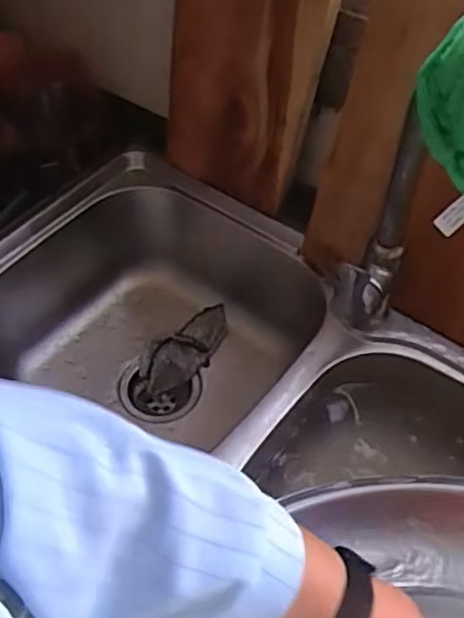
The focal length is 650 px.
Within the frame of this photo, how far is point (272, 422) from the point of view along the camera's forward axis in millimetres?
653

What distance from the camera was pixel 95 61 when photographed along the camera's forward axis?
1.28 m

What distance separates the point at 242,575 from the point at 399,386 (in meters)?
0.44

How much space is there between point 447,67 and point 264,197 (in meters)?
0.44

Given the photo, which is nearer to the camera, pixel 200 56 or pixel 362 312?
pixel 362 312

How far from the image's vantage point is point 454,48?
0.41m

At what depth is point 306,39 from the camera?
677mm

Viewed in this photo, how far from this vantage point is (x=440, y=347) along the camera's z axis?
0.70 m

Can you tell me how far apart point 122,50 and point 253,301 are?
629 millimetres

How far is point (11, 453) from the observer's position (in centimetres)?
26.5

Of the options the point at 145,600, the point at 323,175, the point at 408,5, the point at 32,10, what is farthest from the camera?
the point at 32,10

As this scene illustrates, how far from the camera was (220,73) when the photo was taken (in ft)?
2.43

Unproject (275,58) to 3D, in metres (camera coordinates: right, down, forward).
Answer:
(0.045, -0.266, 0.702)

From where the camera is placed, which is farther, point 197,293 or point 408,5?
point 197,293

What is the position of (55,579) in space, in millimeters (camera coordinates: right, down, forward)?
(-77, 118, 276)

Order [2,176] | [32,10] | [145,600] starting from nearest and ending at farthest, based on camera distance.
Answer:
1. [145,600]
2. [2,176]
3. [32,10]

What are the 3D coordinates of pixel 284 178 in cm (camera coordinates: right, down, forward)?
(6.4, -16.1, 81.6)

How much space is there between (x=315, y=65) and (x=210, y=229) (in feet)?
0.88

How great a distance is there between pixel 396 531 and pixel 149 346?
45.6 centimetres

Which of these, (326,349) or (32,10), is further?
(32,10)

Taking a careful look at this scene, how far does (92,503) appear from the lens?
0.29m

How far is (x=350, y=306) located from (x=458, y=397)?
0.569 ft

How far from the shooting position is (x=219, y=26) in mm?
690
